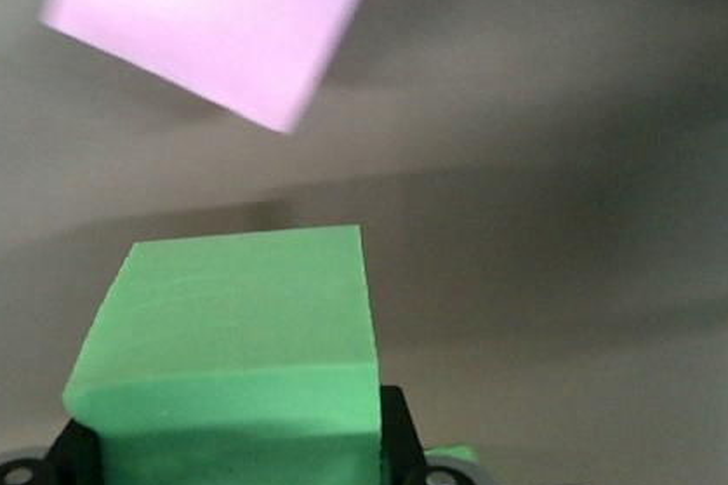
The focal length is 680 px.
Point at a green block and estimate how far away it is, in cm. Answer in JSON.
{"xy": [225, 378], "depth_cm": 12.6}
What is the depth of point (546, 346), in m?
0.254
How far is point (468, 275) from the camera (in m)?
0.241
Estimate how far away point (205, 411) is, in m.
0.129
